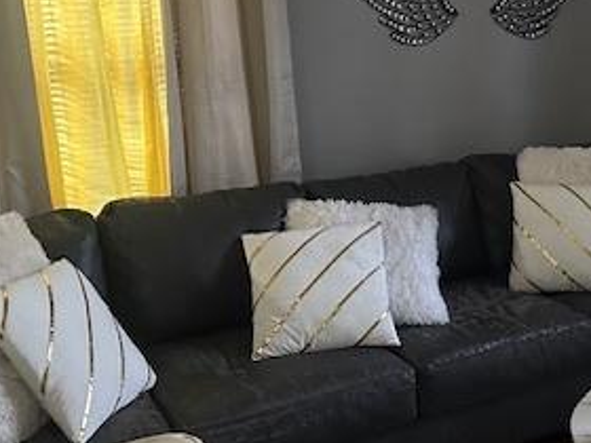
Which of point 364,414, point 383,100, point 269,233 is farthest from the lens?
point 383,100

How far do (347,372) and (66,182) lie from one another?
1107 mm

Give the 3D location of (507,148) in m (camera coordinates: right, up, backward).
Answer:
(0.88, 0.30, -3.58)

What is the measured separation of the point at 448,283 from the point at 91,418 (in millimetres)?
1364

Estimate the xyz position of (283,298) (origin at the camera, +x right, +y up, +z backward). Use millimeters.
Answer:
(-28, -218, -2512)

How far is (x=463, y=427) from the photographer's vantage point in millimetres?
2496

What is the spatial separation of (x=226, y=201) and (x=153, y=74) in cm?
47

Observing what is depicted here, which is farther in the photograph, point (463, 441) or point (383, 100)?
point (383, 100)

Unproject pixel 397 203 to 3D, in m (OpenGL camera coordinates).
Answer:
(0.35, 0.06, -2.94)

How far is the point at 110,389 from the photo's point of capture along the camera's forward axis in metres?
2.20

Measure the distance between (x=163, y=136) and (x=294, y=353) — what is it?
868 millimetres

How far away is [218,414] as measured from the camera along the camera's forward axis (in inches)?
86.0

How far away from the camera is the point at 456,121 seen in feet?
11.3

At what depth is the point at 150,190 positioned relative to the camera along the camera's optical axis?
2.94 meters

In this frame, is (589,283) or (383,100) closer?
(589,283)

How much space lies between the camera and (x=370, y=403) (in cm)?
231

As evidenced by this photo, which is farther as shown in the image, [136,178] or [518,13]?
[518,13]

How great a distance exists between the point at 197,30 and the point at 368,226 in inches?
33.2

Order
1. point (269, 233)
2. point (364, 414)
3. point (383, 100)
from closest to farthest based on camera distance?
point (364, 414) < point (269, 233) < point (383, 100)

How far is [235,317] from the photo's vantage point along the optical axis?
9.01 ft

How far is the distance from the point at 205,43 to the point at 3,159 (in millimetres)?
698

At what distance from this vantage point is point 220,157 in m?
2.94

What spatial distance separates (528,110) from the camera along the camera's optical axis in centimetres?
358
